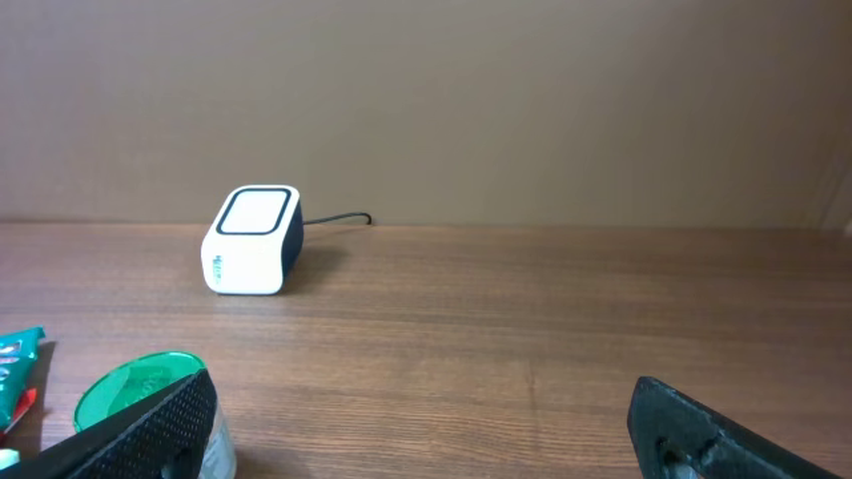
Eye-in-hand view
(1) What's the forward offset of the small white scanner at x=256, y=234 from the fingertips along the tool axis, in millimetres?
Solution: 357
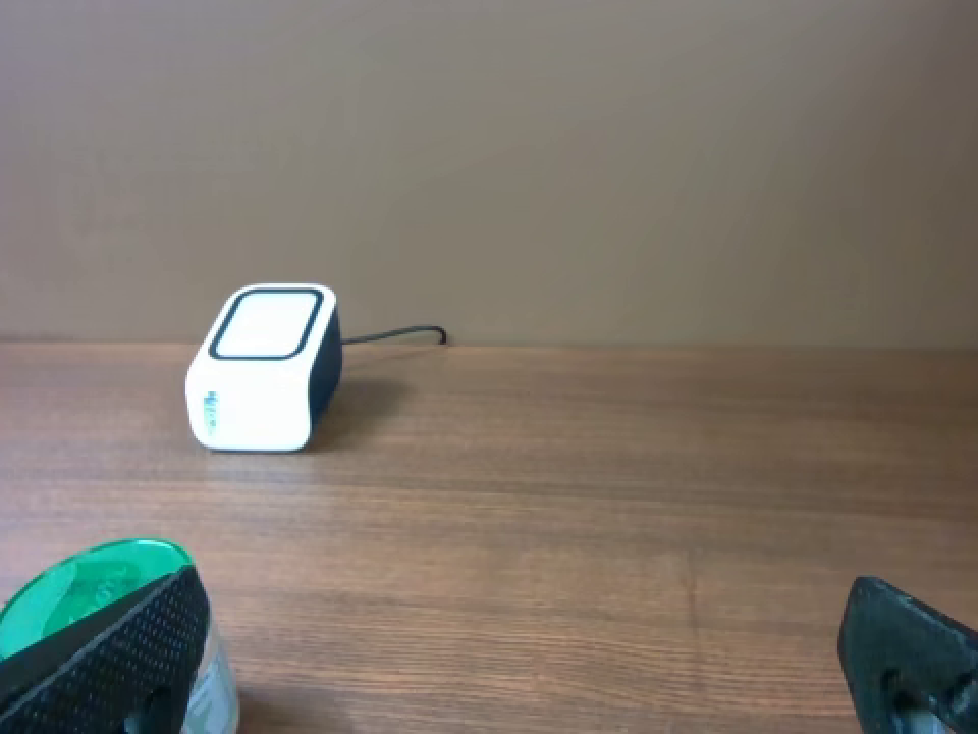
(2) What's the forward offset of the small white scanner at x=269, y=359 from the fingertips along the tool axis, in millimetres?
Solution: 357
